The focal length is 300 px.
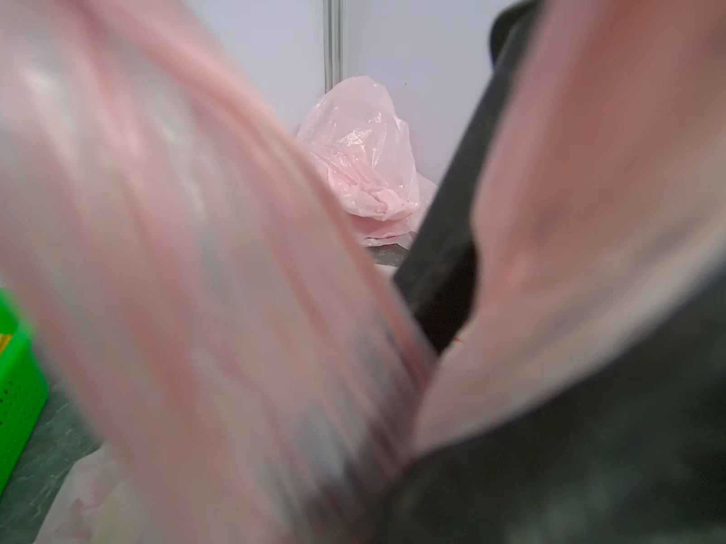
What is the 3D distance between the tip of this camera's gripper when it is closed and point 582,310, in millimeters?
84

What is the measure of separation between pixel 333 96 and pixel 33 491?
0.67 meters

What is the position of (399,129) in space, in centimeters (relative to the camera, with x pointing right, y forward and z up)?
(7.3, 60.7, 26.5)

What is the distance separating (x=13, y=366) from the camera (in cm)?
23.3

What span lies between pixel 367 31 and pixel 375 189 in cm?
37.8

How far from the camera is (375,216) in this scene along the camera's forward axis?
1.584 ft

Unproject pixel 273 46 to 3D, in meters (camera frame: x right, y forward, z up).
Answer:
(-0.177, 0.594, 0.419)

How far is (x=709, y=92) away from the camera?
24 millimetres

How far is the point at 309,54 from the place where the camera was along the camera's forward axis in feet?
2.19

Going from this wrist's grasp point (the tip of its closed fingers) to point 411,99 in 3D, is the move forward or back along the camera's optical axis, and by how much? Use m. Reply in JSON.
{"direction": "forward", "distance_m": 0.572}

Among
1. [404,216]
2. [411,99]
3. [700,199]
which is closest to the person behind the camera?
[700,199]

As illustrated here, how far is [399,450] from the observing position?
0.154 feet

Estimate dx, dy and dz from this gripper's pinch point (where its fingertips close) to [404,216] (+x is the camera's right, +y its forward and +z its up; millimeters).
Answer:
(70, 416, 136)

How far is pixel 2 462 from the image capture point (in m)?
0.24

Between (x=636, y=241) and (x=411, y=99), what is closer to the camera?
(x=636, y=241)

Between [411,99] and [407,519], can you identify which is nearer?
[407,519]

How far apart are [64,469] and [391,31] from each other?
0.80 meters

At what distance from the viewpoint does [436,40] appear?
59.2cm

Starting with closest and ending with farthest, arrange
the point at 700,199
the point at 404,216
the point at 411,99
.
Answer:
the point at 700,199 → the point at 404,216 → the point at 411,99

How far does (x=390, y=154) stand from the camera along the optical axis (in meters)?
0.59

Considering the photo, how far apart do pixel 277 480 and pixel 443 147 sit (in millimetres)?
715

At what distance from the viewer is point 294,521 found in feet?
0.13

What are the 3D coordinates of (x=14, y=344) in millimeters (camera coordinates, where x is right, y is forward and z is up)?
(-286, 243, -56)

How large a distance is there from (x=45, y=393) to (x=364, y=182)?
0.50 meters

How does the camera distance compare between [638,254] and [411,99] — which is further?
[411,99]
